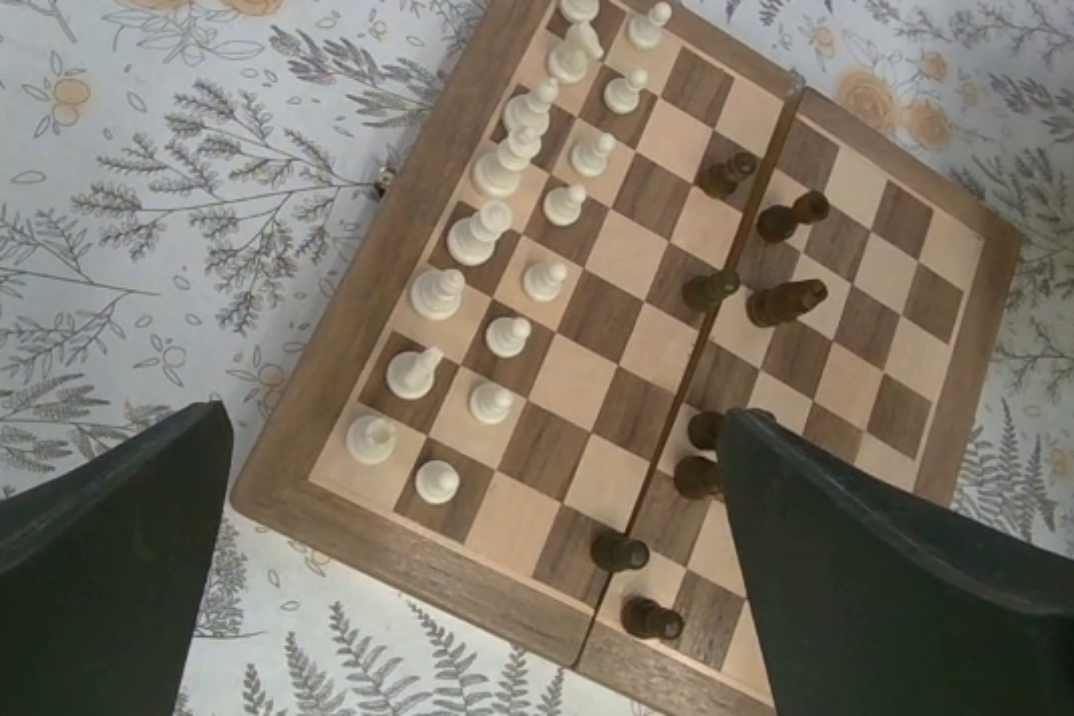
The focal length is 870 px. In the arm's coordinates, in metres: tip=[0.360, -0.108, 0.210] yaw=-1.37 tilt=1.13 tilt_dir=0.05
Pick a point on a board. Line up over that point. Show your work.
Board: pixel (632, 359)
Spot straight below the gripper: (335, 477)
Offset right in the image: about 0.119 m
Offset up in the image: about 0.050 m
Image right, in the arm's axes = (cos(yaw), sin(yaw)) = (cos(-1.37), sin(-1.37)) = (0.199, -0.980)
Image up, in the arm's axes = (-sin(yaw), cos(yaw)) = (0.980, 0.199)
Move = offset right * image right + offset up * image up = 0.119 * (0.199, -0.980) + 0.050 * (0.980, 0.199) = (0.073, -0.107) m
Goal = tip + move = (0.360, -0.108) + (0.073, -0.107) = (0.433, -0.215) m
Length of the move = sqrt(0.073^2 + (-0.107)^2) = 0.130 m
Already lined up (within 0.02 m)? 0.130 >= 0.02, so no
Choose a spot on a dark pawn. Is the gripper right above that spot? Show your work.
Dark pawn: pixel (648, 620)
Spot straight below the gripper: (335, 477)
Offset right in the image: about 0.115 m
Offset up in the image: about -0.051 m
Image right, in the arm's axes = (cos(yaw), sin(yaw)) = (cos(-1.37), sin(-1.37)) = (0.199, -0.980)
Image up, in the arm's axes = (-sin(yaw), cos(yaw)) = (0.980, 0.199)
Move = offset right * image right + offset up * image up = 0.115 * (0.199, -0.980) + (-0.051) * (0.980, 0.199) = (-0.027, -0.123) m
Goal = tip + move = (0.360, -0.108) + (-0.027, -0.123) = (0.333, -0.231) m
Length of the move = sqrt((-0.027)^2 + (-0.123)^2) = 0.126 m
Lined up (within 0.02 m)? 0.126 >= 0.02, so no
